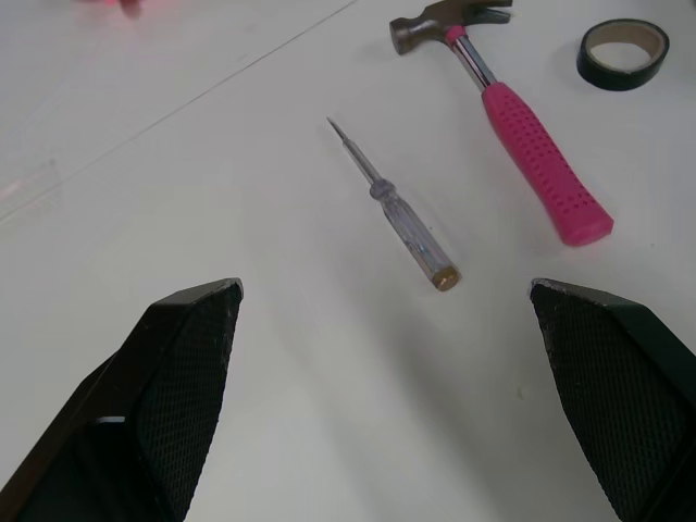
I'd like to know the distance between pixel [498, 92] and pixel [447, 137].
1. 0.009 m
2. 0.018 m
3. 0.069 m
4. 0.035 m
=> 4
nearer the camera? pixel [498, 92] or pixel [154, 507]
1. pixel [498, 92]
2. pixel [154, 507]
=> 2
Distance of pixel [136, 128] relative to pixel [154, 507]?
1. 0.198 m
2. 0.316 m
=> 2
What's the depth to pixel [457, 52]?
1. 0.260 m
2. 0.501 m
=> 1
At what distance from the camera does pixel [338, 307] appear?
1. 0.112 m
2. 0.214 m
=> 2
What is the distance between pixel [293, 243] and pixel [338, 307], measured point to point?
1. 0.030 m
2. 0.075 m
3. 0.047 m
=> 3
